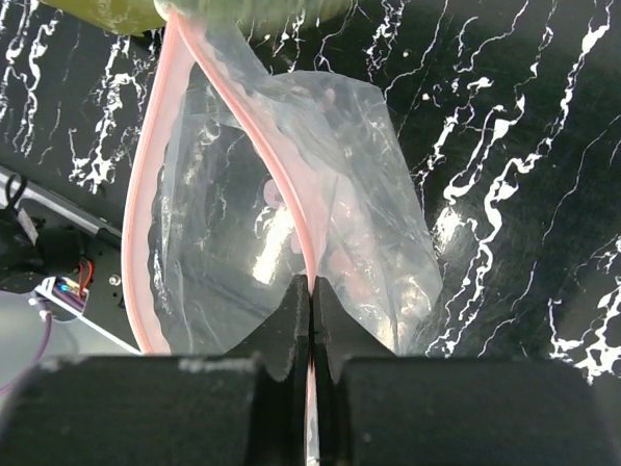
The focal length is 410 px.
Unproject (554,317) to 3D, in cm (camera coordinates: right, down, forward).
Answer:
(24.0, 8.3, 39.4)

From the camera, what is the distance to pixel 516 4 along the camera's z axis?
384 millimetres

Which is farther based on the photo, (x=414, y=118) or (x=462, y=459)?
(x=414, y=118)

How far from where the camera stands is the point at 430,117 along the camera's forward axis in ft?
1.36

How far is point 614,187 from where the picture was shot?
37.2cm

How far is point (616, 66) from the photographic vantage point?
1.199ft

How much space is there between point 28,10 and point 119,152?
0.24m

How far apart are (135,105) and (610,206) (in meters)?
0.53

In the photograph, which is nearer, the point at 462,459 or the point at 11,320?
the point at 462,459

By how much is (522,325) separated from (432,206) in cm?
14.9

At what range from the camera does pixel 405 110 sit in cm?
42.0

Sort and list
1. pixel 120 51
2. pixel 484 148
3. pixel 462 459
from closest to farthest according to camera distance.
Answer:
pixel 462 459
pixel 484 148
pixel 120 51

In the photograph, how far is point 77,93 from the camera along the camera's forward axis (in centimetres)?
53.1

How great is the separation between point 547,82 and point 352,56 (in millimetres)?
194

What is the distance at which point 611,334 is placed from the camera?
381 millimetres

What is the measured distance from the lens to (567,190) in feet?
1.26

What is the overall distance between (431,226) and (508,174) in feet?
0.29

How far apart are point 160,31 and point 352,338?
1.704 feet

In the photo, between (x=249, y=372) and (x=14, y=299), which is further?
(x=14, y=299)

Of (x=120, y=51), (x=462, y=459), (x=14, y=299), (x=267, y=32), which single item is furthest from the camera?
(x=14, y=299)

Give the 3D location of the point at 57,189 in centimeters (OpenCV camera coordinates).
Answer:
(-34.2, -5.8, 55.1)

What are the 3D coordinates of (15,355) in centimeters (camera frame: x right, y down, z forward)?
(-43.2, 17.9, 59.5)

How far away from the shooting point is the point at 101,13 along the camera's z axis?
15.91 inches
